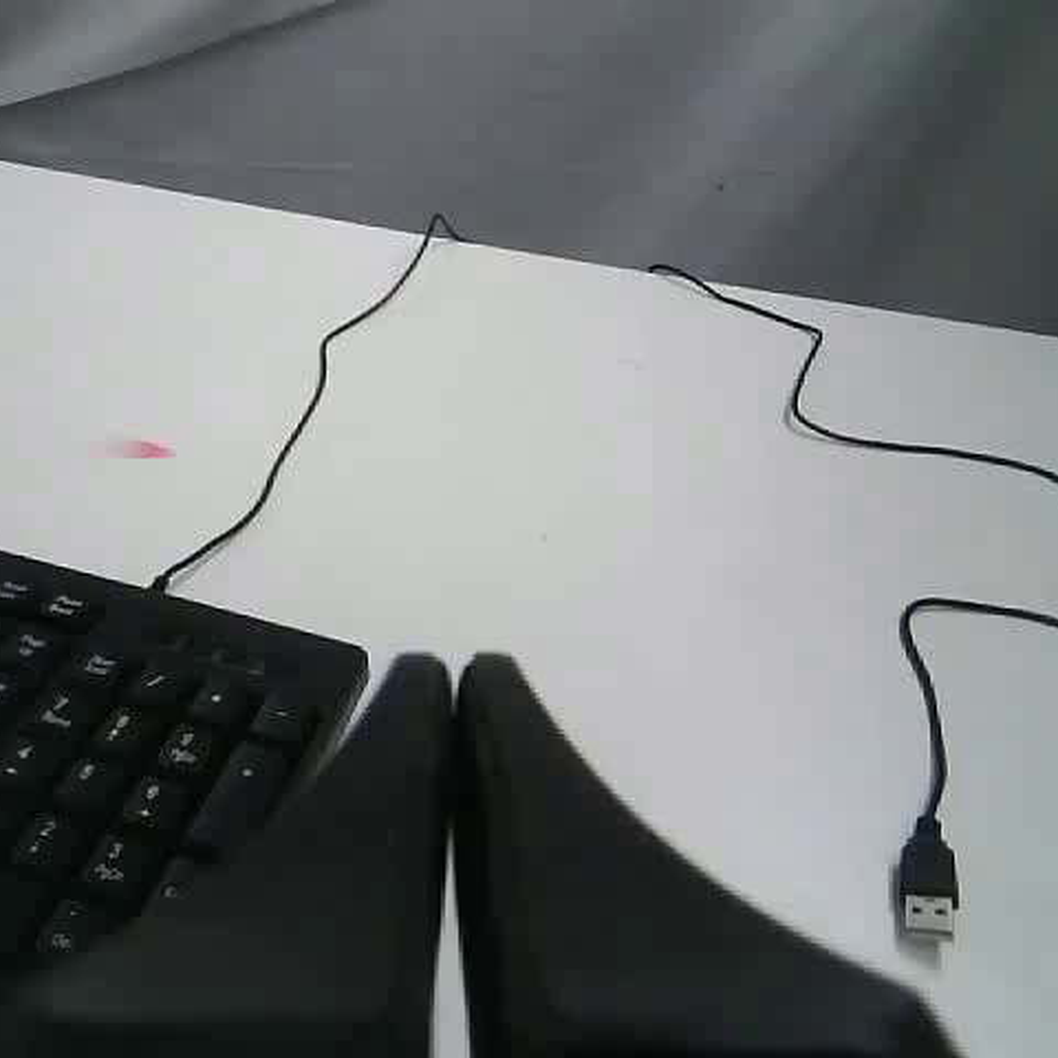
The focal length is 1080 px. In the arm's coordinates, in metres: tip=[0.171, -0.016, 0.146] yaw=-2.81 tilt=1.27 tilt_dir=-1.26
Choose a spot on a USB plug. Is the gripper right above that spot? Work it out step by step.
USB plug: at (926, 893)
Spot straight below the gripper: below the image
Gap right in the image ≈ 0.153 m
Gap up in the image ≈ 0.102 m
Image right, in the arm's axes = (cos(yaw), sin(yaw)) = (cos(-2.81), sin(-2.81)) = (-0.946, -0.326)
Image up, in the arm's axes = (-sin(yaw), cos(yaw)) = (0.326, -0.946)
Move = gap right × image right + gap up × image up = 0.153 × (-0.946, -0.326) + 0.102 × (0.326, -0.946) = (-0.111, -0.146) m
New position = tip + move = (0.171, -0.016) + (-0.111, -0.146) = (0.060, -0.162) m
Length of the move = √((-0.111)² + (-0.146)²) = 0.183 m
Lined up (within 0.02 m)? 0.183 ≥ 0.02, so no
